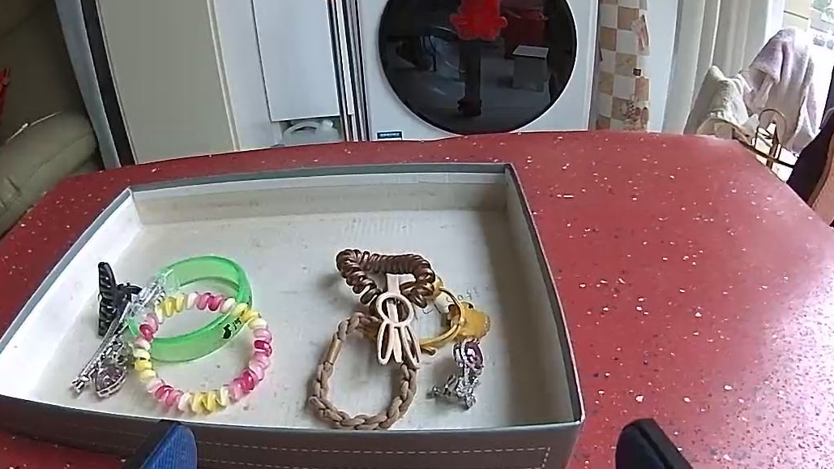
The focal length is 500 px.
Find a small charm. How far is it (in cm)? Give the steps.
Location: (459, 386)
Edge pixels: (451, 399), (472, 338)
Apparent size = √((472 - 451)² + (399 - 338)²) = 65 px
Actual size ≈ 3.0 cm
Distance = focal length · actual size / apparent size = 500 · 3.0 / 65 = 23.1 cm
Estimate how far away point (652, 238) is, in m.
0.31
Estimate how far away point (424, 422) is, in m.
0.21
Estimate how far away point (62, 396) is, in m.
0.22
